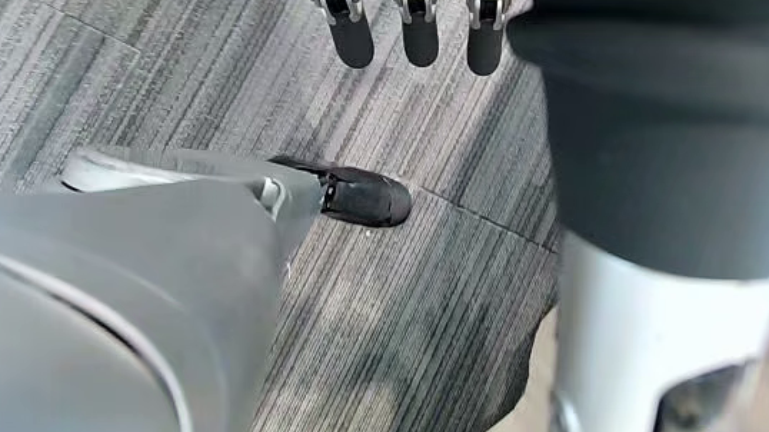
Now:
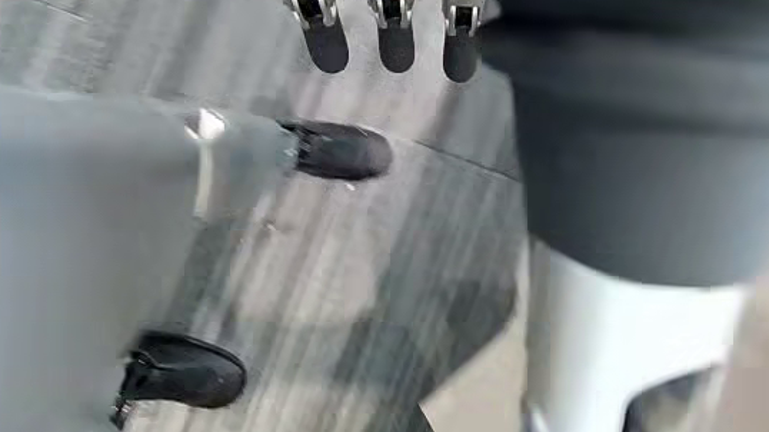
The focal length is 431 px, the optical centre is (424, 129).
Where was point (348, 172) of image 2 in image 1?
[368, 219]
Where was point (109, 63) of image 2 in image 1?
[154, 93]
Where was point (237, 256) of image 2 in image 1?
hidden
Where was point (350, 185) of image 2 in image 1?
[368, 231]
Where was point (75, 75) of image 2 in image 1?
[121, 101]
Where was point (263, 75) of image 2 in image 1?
[297, 116]
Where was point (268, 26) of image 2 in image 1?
[306, 70]
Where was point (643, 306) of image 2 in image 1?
on the gripper
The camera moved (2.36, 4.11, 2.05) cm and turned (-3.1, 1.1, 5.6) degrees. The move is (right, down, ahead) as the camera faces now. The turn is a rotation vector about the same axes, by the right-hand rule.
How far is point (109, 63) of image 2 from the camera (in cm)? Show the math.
Match in image 1: (154, 93)
Lens distortion: small
With the camera's turn undone = (154, 93) rotated by (3.1, -1.1, -5.6) degrees = (138, 96)
Disparity in y = 96 - 63 = 33 px
Pixels from centre = 96 - 129 = -33 px
Depth = (focal length * move down - pixels from centre * move ahead) / disparity = (431 * 4.11 - (-33) * 2.05) / 33 = (1771.41 - (-67.65)) / 33 = 1839.06 / 33 = 55.7 cm
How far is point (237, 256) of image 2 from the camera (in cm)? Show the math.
Match in image 1: hidden, so can't triangulate
Depth by eye ~ 57.9 cm
